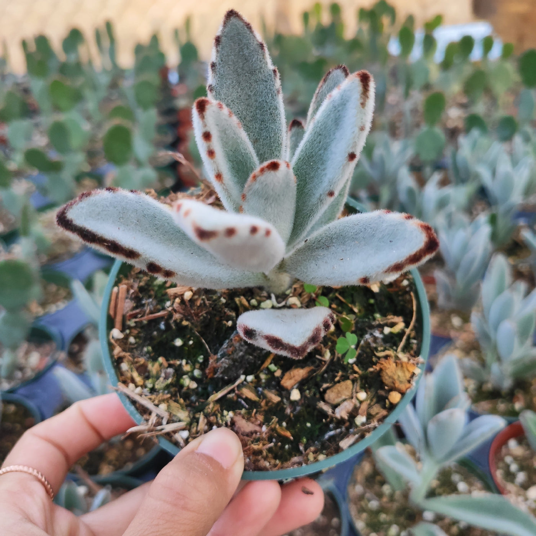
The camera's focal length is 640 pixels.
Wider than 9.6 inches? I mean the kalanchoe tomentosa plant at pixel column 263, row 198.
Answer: No
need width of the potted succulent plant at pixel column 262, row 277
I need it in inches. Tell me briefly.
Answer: It measures about 4.2 inches.
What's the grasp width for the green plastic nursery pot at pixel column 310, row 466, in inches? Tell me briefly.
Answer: Just about 3.9 inches.
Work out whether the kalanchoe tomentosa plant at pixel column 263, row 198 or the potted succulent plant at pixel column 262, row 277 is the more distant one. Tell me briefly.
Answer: The potted succulent plant, I'd say.
